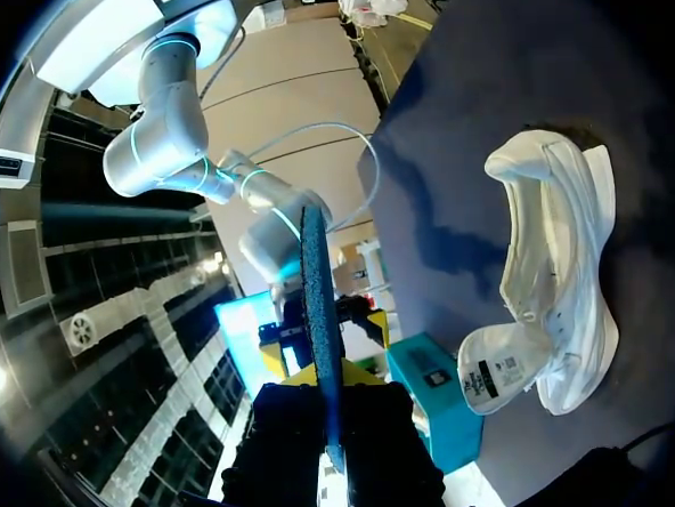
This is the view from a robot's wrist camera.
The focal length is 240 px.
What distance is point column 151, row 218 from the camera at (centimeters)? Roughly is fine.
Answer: 409
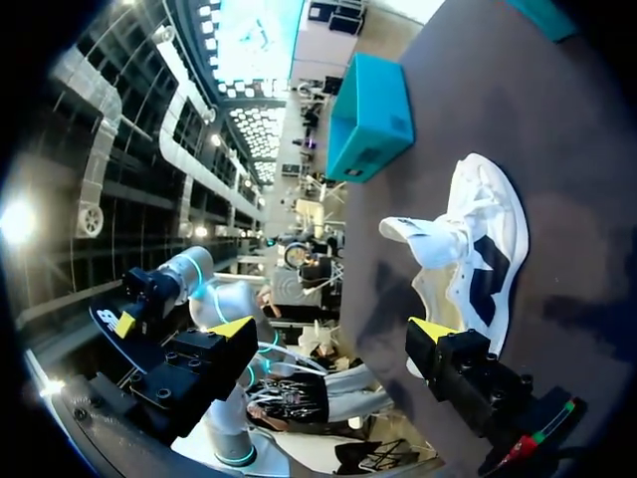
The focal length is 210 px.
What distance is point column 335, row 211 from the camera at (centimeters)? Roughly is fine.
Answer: 415
